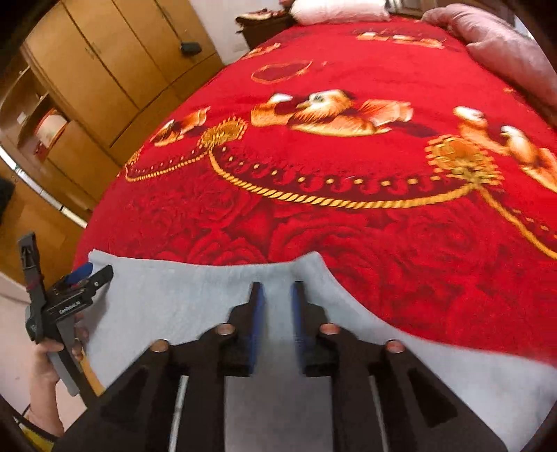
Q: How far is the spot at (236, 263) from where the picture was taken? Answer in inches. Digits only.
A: 6.1
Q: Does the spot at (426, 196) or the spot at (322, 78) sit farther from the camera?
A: spot at (322, 78)
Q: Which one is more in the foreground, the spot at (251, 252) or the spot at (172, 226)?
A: spot at (251, 252)
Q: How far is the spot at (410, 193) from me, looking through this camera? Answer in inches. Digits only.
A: 5.4
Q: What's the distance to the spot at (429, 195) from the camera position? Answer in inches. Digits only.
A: 5.2
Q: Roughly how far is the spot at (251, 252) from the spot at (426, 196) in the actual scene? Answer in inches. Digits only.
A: 5.5
